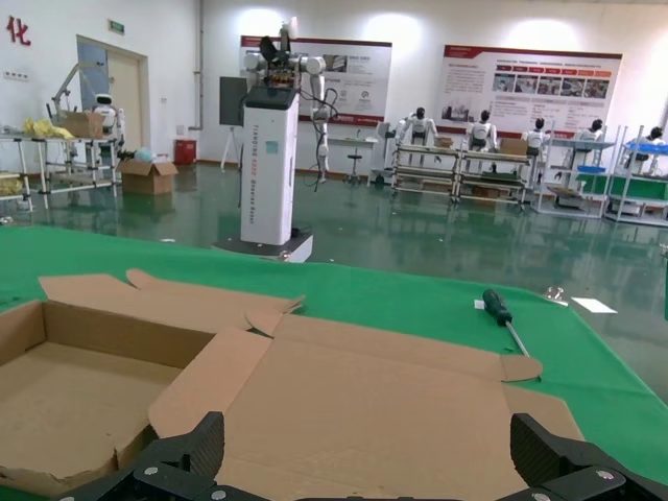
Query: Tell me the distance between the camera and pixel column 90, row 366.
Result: Around 1.5 feet.
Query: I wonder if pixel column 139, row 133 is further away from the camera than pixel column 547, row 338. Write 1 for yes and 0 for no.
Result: 1
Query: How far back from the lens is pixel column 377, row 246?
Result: Around 12.5 feet.
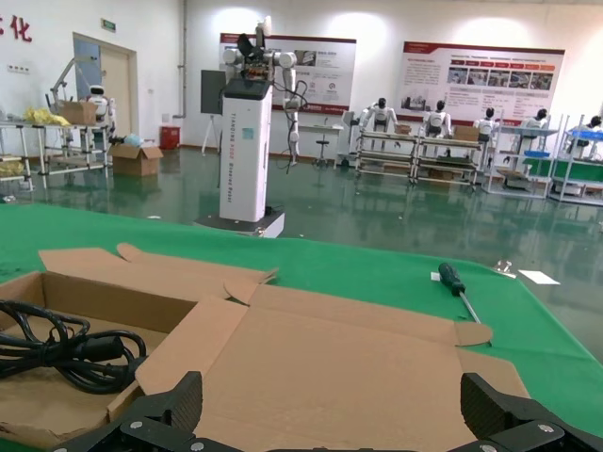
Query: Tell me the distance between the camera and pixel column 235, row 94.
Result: Around 7.9 feet.
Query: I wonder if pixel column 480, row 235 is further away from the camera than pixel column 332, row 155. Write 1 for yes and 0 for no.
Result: 0
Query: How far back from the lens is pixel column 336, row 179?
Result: Around 18.8 feet.
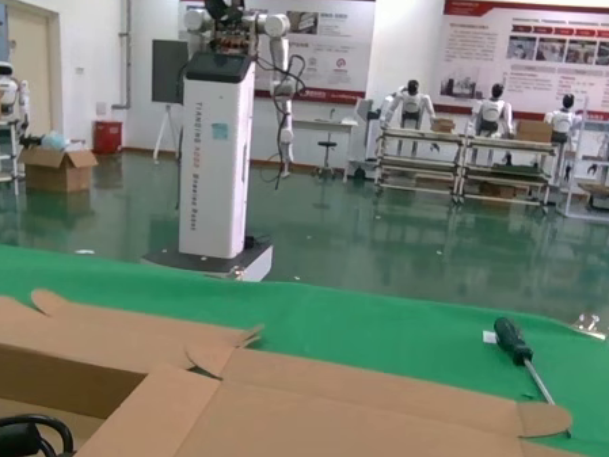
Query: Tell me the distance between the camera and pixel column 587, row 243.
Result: Around 15.4 feet.
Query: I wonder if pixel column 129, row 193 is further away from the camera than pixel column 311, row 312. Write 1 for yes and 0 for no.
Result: 1
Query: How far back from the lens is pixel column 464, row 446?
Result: Around 1.3 feet.
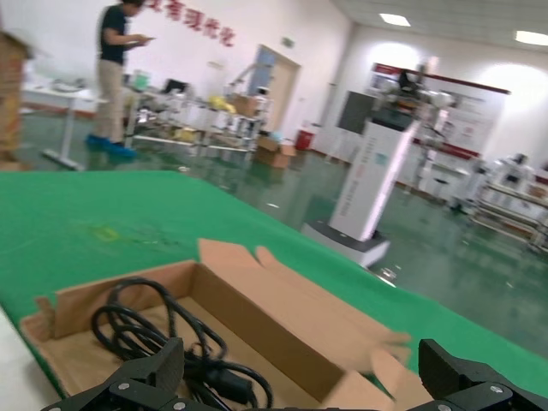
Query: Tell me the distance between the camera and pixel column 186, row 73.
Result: Around 16.6 feet.
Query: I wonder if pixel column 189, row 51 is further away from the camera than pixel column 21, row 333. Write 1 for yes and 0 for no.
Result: 1
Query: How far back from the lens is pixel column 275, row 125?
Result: Around 21.8 feet.
